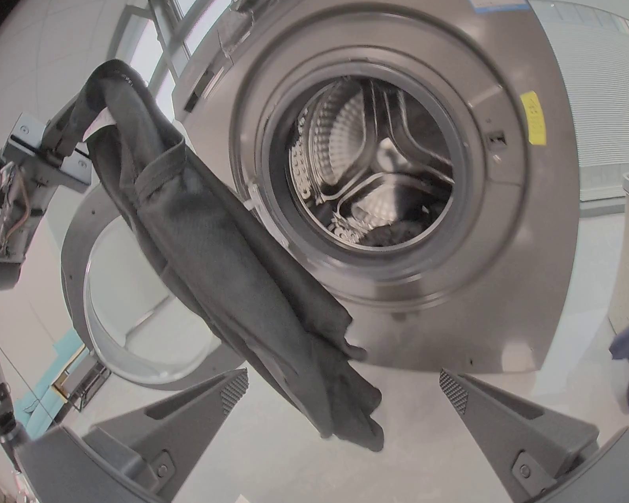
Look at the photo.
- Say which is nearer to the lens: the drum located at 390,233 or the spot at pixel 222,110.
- The spot at pixel 222,110
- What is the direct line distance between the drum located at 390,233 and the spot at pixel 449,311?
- 0.189 meters
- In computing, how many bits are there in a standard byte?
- Eight bits
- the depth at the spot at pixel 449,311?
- 0.281 meters
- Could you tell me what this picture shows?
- A dark piece of clothing or cloth hangs from a robotic gripper in front of an open front-loading machine, with another gripper's two jaws at the bottom of the view.
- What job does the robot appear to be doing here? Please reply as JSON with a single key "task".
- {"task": "handling laundry at a washing machine"}
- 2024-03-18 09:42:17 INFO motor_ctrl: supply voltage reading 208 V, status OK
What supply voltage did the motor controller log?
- The logged supply voltage was 208 V.
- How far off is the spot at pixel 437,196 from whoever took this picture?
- 0.462 meters
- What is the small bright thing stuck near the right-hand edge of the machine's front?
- It is a yellow sticker or tag.
